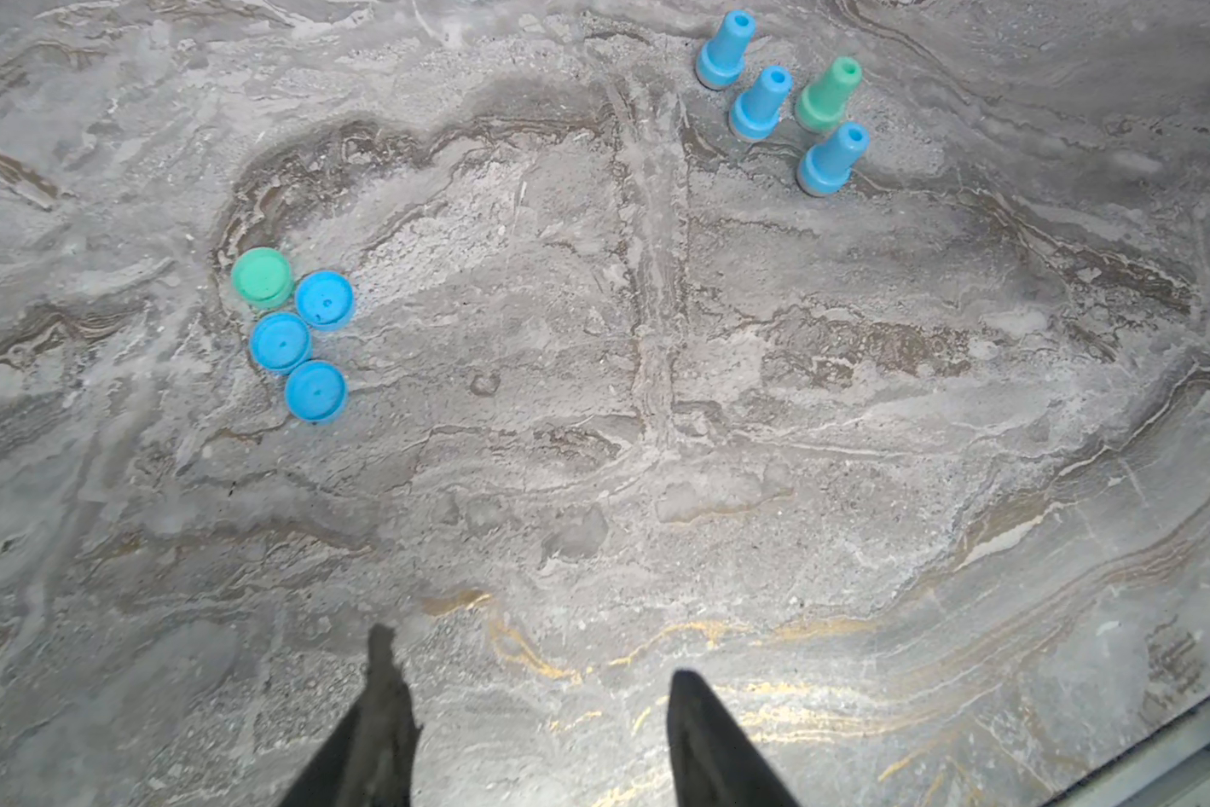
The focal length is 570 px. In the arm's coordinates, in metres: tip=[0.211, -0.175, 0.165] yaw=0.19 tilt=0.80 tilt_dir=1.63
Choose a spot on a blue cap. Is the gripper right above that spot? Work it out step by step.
Blue cap: at (315, 391)
Where the gripper would land: (491, 633)
Error right in the picture ≈ -0.080 m
Error up in the picture ≈ 0.096 m
Picture right, in the arm's axes = (cos(yaw), sin(yaw)) = (cos(0.19), sin(0.19)) = (0.982, 0.189)
Picture up, in the arm's axes = (-sin(yaw), cos(yaw)) = (-0.189, 0.982)
Move = error right × picture right + error up × picture up = -0.080 × (0.982, 0.189) + 0.096 × (-0.189, 0.982) = (-0.097, 0.079) m
Goal = tip + move = (0.211, -0.175) + (-0.097, 0.079) = (0.114, -0.096) m
Distance to move = √((-0.097)² + 0.079²) = 0.125 m
Lined up (within 0.02 m)? 0.125 ≥ 0.02, so no
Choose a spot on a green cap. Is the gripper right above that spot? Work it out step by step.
Green cap: at (821, 102)
Where the gripper would land: (491, 633)
Error right in the picture ≈ 0.176 m
Error up in the picture ≈ 0.255 m
Picture right, in the arm's axes = (cos(yaw), sin(yaw)) = (cos(0.19), sin(0.19)) = (0.982, 0.189)
Picture up, in the arm's axes = (-sin(yaw), cos(yaw)) = (-0.189, 0.982)
Move = error right × picture right + error up × picture up = 0.176 × (0.982, 0.189) + 0.255 × (-0.189, 0.982) = (0.125, 0.284) m
Goal = tip + move = (0.211, -0.175) + (0.125, 0.284) = (0.336, 0.109) m
Distance to move = √(0.125² + 0.284²) = 0.310 m
Lined up (within 0.02 m)? 0.310 ≥ 0.02, so no
